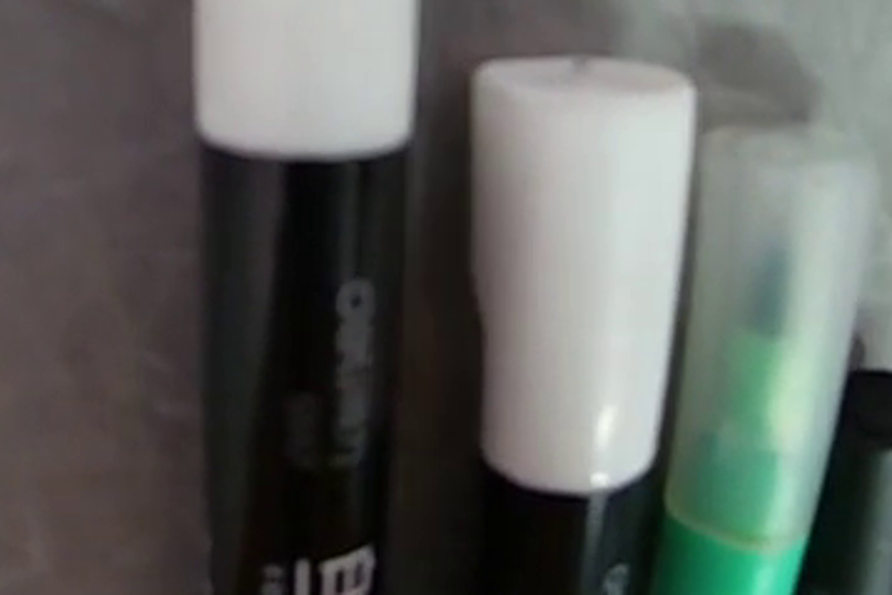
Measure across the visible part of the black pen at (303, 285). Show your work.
True size ~ 1.3 cm
Opposite edges: (205, 285), (399, 285)
Size in the image = 399 - 205 = 194 px
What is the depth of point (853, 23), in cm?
8.5
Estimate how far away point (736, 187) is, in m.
0.081
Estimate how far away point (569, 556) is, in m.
0.079
